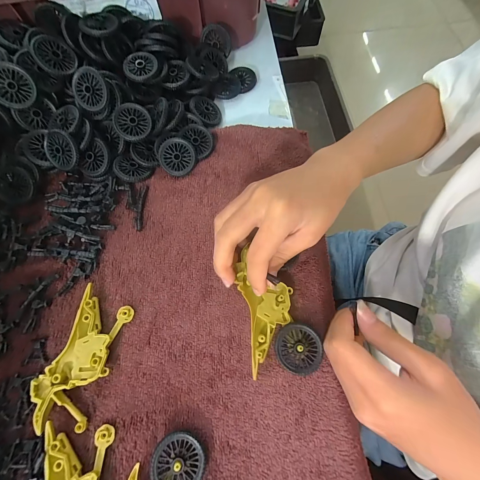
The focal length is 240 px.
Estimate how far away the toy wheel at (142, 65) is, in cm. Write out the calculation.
Edges: (122, 66), (158, 66)
Actual size ≈ 3.8 cm
Size in pixels = 158 − 122 = 36 px
Depth = focal length × actual size ÷ size in pixels = 240 × 3.8 ÷ 36 = 25.3 cm
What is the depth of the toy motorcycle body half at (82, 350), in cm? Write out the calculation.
Edges: (97, 297), (37, 436)
Actual size ≈ 12.5 cm
Size in pixels = √((97 − 37)² + (436 − 297)²) = 151 px
Depth = focal length × actual size ÷ size in pixels = 240 × 12.5 ÷ 151 = 19.9 cm
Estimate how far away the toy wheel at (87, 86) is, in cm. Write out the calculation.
Edges: (90, 66), (90, 111)
Actual size ≈ 4.5 cm
Size in pixels = 111 − 66 = 45 px
Depth = focal length × actual size ÷ size in pixels = 240 × 4.5 ÷ 45 = 24.0 cm
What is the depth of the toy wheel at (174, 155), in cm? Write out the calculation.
Edges: (176, 137), (176, 177)
Actual size ≈ 4.2 cm
Size in pixels = 177 − 137 = 40 px
Depth = focal length × actual size ÷ size in pixels = 240 × 4.2 ÷ 40 = 25.2 cm
